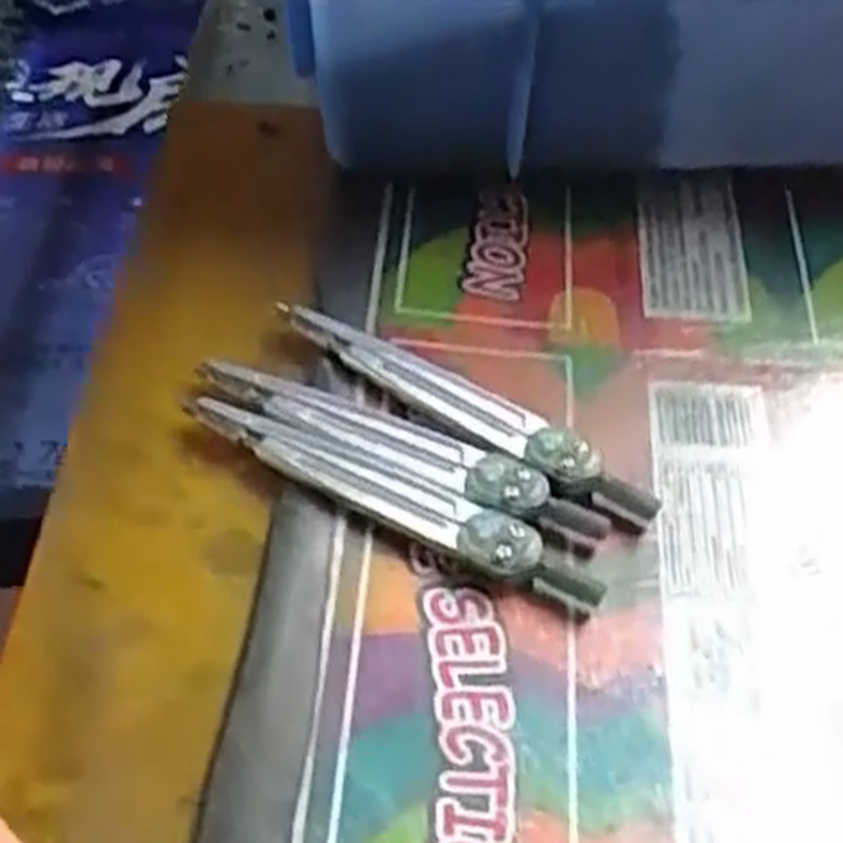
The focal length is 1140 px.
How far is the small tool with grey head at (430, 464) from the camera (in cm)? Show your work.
Edge pixels: (201, 367), (609, 526)
Physical size across the view: about 10.7 cm
Apparent size = sqrt((609 - 201)^2 + (526 - 367)^2) = 438 px
Distance = focal length * physical size / apparent size = 1140 * 10.7 / 438 = 27.8 cm
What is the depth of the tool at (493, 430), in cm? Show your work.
Edge pixels: (283, 304), (658, 514)
Physical size across the view: about 10.8 cm
Apparent size = sqrt((658 - 283)^2 + (514 - 304)^2) = 430 px
Distance = focal length * physical size / apparent size = 1140 * 10.8 / 430 = 28.6 cm
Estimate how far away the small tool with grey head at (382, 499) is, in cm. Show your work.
Edge pixels: (187, 401), (603, 598)
Physical size across the view: about 10.9 cm
Apparent size = sqrt((603 - 187)^2 + (598 - 401)^2) = 460 px
Distance = focal length * physical size / apparent size = 1140 * 10.9 / 460 = 27.0 cm
